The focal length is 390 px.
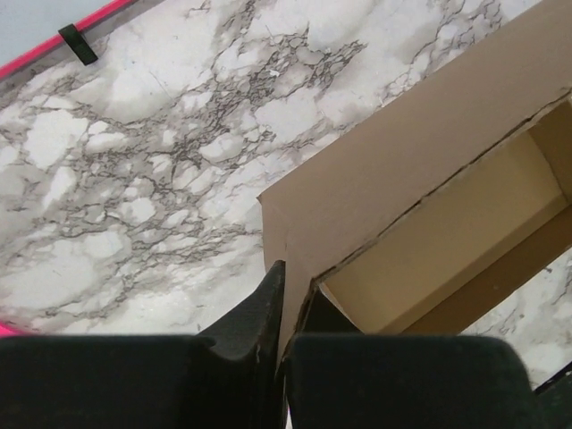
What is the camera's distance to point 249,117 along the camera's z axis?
35.6 centimetres

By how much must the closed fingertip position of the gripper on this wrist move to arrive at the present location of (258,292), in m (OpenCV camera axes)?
(-0.010, 0.001, -0.042)

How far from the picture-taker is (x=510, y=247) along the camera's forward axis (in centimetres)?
35.5

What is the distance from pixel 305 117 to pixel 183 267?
0.17 meters

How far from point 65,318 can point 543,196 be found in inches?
17.84

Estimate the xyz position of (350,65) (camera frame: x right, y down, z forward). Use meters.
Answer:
(0.061, -0.140, 0.361)

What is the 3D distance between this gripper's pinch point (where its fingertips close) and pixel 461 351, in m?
0.12

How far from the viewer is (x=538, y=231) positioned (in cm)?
35.4

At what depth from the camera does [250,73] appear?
35.7cm

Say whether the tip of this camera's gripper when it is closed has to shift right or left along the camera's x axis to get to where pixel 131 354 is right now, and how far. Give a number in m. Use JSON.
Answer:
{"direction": "left", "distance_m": 0.016}

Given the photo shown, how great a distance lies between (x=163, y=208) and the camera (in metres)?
0.35

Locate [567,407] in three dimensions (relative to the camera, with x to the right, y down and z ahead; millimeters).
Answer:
(284, 194, 365)

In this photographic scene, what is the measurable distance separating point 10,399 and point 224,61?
36.0 centimetres

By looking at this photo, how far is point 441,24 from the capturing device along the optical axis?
36.5cm

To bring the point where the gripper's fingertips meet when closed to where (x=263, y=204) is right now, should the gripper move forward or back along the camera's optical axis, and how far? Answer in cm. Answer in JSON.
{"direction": "forward", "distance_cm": 19.2}

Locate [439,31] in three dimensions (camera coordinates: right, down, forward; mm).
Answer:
(149, -177, 365)

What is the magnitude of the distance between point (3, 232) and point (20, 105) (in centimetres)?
11.1

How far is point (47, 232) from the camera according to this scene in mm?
348

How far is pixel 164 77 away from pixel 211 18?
0.07 metres

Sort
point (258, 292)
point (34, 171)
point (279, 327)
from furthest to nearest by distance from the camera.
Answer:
1. point (34, 171)
2. point (258, 292)
3. point (279, 327)

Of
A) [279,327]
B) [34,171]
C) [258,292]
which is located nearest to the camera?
[279,327]

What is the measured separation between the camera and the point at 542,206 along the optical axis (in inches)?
13.95

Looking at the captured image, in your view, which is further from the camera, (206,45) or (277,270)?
(206,45)

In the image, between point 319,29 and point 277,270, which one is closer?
point 277,270

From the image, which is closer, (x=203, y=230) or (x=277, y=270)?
(x=277, y=270)

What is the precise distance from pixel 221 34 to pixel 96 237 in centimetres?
21.3

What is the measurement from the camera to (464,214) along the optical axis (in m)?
0.35
